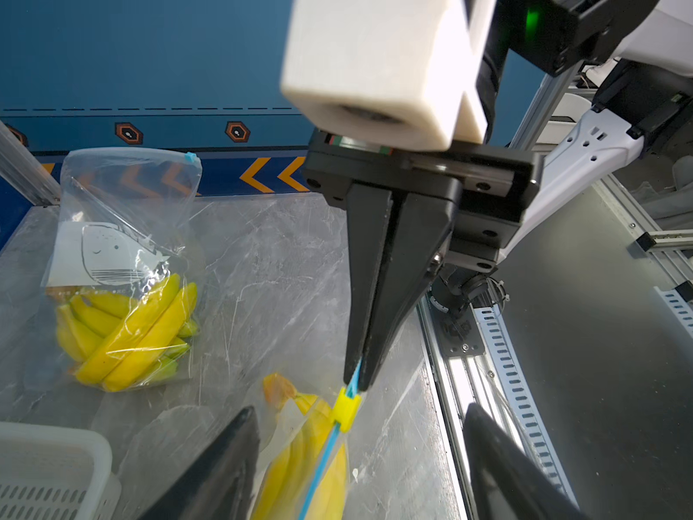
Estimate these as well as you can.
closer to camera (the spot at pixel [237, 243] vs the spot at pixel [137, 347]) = The spot at pixel [137, 347]
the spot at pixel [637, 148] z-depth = 11.1 inches
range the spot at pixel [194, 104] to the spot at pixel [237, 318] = 14.4 inches
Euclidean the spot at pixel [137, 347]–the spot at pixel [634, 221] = 38.1 inches
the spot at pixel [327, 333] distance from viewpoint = 18.5 inches
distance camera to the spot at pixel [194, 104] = 21.1 inches
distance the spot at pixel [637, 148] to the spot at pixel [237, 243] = 23.0 inches
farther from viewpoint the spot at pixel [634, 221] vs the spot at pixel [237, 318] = The spot at pixel [634, 221]
